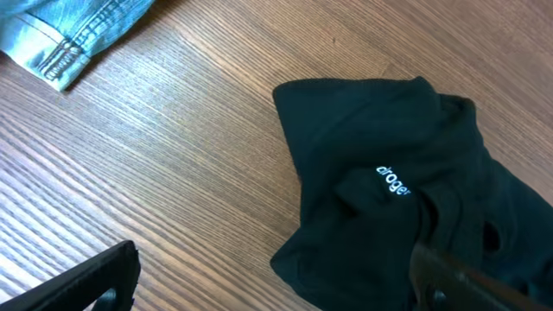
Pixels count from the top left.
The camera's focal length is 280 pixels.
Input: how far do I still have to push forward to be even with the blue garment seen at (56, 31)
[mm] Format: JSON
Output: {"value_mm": 142}
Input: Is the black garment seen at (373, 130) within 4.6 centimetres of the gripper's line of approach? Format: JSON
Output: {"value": false}
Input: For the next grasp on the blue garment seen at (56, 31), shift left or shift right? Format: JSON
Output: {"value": "left"}
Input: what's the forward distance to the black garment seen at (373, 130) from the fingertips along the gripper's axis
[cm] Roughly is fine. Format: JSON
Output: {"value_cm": 14}
